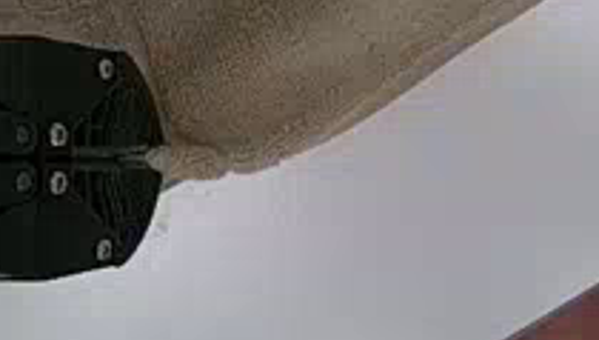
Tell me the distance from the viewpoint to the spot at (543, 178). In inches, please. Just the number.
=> 14.9
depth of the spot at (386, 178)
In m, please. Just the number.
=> 0.338
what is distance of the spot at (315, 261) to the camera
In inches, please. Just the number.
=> 14.0
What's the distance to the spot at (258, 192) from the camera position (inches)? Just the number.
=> 12.5
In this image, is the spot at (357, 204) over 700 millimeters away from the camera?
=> No.
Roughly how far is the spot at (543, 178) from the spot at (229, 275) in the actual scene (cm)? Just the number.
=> 20.1
